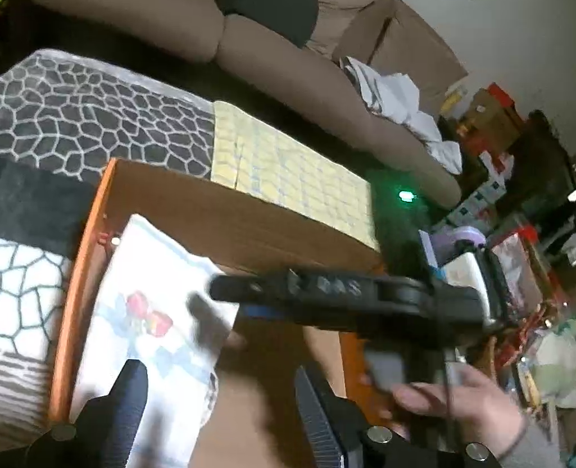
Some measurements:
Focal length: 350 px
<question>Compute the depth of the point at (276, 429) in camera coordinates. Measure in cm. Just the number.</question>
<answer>27.9</answer>
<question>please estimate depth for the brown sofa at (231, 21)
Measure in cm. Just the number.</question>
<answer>101.3</answer>
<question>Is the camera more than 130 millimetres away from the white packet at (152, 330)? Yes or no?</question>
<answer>yes</answer>
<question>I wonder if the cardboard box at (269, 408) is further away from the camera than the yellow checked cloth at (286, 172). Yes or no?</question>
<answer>no</answer>
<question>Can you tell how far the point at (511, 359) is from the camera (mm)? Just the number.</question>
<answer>573</answer>
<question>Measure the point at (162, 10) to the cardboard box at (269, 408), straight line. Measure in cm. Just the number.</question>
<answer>100.6</answer>
